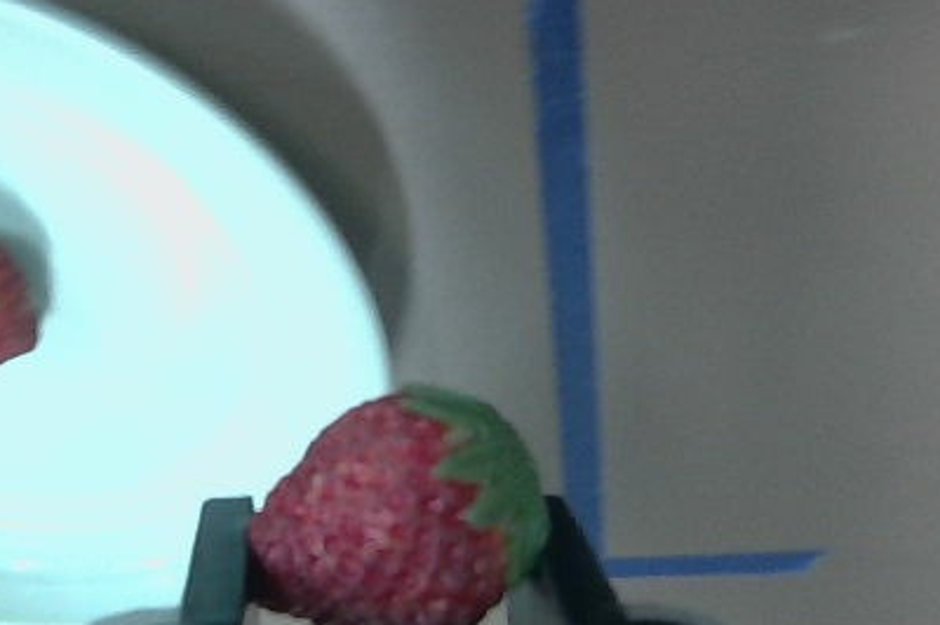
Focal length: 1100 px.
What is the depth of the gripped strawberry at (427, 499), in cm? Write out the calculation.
Physical span: about 3.4 cm
Edge pixels: (309, 618), (506, 421)
Span in pixels = sqrt((506 - 309)^2 + (618 - 421)^2) = 279 px
Depth = focal length * physical span / span in pixels = 1100 * 3.4 / 279 = 13.4 cm
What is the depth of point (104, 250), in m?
0.232
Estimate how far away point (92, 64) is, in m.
0.187
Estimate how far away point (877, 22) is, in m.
0.191
